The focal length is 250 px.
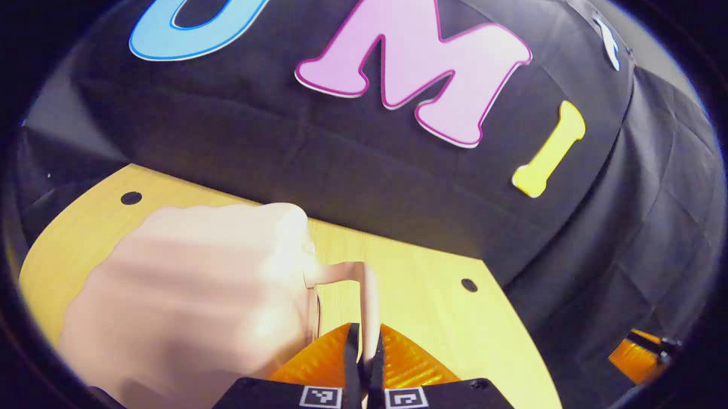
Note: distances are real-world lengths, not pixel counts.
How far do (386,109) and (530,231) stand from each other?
58.3 centimetres

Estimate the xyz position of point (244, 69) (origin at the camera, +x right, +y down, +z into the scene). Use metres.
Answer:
(-0.198, -0.257, 0.305)

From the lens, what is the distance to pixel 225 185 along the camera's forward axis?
467 millimetres

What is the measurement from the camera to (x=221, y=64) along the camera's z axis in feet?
0.944

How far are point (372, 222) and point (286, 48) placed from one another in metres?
0.452

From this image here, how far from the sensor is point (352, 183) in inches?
19.35

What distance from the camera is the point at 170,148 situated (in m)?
0.387

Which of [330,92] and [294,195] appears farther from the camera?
[294,195]

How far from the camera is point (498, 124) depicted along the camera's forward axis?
1.353ft

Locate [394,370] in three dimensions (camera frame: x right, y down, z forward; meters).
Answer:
(0.013, 0.080, 0.080)

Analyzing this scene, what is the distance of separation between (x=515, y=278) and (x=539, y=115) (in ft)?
2.108

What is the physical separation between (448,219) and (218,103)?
0.578 m

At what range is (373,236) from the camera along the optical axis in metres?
0.603

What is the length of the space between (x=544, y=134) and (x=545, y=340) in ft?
2.504

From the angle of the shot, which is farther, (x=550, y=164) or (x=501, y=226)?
(x=501, y=226)

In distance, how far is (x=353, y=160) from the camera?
0.455 meters

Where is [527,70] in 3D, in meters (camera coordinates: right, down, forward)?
(0.331, -0.318, 0.335)

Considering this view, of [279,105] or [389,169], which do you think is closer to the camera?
[279,105]

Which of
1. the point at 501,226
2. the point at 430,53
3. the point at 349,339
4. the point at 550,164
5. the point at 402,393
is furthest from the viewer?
the point at 501,226

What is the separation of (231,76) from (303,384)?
17.82 inches

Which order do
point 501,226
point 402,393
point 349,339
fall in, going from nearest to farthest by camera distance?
point 402,393, point 349,339, point 501,226

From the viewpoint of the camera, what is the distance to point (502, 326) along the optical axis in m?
0.483

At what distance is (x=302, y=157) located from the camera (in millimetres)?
445
